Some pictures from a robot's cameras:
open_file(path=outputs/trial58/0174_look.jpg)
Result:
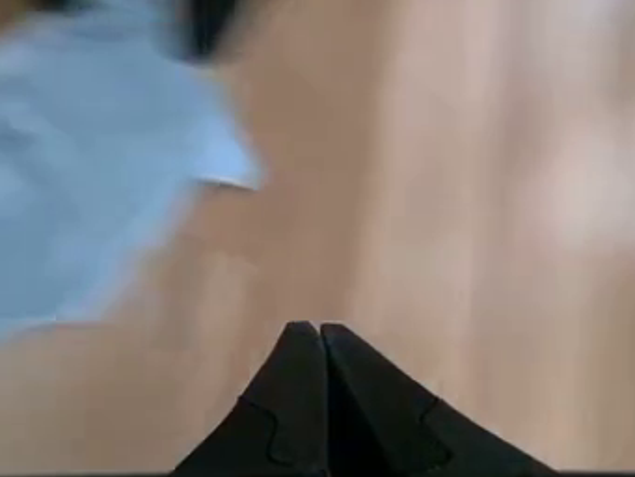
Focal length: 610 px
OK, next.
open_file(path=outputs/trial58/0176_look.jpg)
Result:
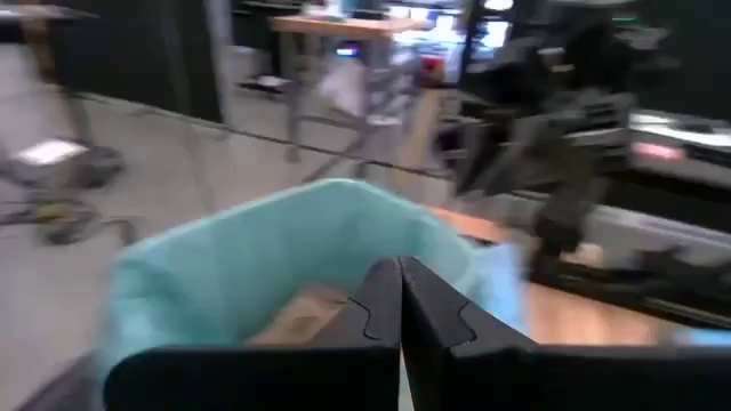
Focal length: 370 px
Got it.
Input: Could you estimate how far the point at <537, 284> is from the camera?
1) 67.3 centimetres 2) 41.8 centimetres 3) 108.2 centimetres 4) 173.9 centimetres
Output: 1
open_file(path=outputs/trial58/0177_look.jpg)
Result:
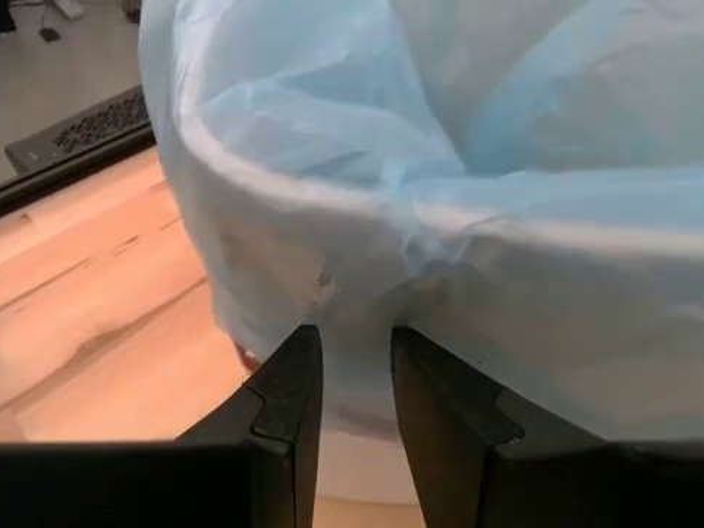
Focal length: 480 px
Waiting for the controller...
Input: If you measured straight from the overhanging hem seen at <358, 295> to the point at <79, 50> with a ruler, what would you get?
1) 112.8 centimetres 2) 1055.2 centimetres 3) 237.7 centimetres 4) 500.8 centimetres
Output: 3
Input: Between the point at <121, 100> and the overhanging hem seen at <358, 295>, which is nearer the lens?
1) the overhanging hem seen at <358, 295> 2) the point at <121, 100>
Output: 1
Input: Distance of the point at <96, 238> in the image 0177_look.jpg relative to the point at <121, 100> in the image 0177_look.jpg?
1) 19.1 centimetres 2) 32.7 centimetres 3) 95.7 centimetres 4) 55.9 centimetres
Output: 4
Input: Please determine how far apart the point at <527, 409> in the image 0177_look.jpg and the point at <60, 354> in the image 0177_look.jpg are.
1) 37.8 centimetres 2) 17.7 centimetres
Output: 1
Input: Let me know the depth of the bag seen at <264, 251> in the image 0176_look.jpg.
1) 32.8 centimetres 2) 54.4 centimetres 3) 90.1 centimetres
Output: 1
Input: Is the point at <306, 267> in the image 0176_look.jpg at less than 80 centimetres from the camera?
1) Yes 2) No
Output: 1
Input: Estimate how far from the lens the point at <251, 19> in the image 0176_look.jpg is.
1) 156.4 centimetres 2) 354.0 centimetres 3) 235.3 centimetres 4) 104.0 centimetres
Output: 2
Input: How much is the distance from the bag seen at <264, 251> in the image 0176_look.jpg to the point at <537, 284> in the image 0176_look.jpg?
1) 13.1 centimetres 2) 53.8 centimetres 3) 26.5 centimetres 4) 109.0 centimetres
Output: 2
